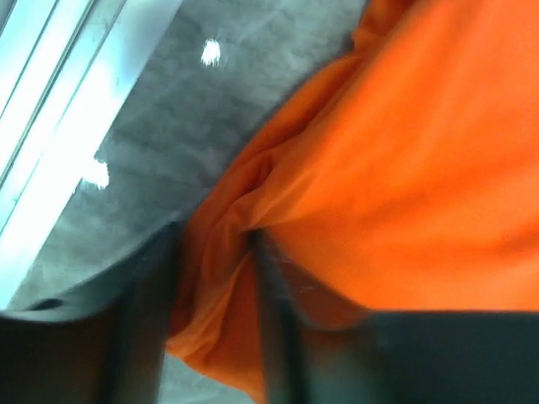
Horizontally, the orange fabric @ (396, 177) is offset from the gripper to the right.
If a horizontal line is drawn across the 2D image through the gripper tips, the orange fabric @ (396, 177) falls above it.
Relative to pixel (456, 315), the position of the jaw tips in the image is higher.
